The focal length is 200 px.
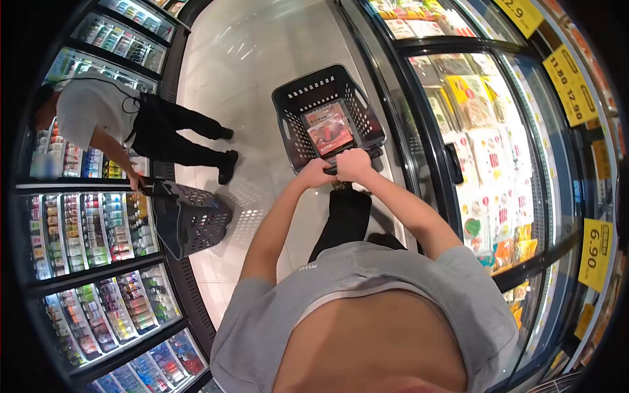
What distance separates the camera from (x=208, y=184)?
1487 mm

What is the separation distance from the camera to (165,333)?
3.233 feet

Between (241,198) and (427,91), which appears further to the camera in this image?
(241,198)

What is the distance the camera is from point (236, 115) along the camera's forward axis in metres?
1.340

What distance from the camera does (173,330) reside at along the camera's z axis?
1.066 meters

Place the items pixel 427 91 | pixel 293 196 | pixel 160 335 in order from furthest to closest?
1. pixel 160 335
2. pixel 427 91
3. pixel 293 196

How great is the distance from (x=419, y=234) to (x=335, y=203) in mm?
724

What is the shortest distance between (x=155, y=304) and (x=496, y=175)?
242.1 cm

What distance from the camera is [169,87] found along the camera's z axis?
50.24 inches

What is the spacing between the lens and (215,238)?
1329 mm

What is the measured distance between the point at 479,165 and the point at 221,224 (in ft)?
5.016

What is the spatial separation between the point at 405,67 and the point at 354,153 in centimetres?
32.4

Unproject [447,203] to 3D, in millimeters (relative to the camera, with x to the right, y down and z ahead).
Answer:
(327, -3, 456)

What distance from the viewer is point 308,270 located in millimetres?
268

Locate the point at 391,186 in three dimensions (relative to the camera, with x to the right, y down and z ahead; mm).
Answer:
(148, -41, 418)

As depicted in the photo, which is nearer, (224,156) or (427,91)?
(427,91)

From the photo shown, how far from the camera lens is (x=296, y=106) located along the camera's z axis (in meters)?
1.044

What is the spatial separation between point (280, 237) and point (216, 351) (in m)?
0.281

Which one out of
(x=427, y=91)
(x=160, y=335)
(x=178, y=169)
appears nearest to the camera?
(x=427, y=91)

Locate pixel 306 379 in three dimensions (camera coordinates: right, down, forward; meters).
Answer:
(-0.014, 0.152, 0.125)

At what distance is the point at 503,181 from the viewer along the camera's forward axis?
55.1 centimetres

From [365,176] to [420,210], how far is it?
16.2 centimetres

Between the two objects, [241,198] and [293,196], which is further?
[241,198]
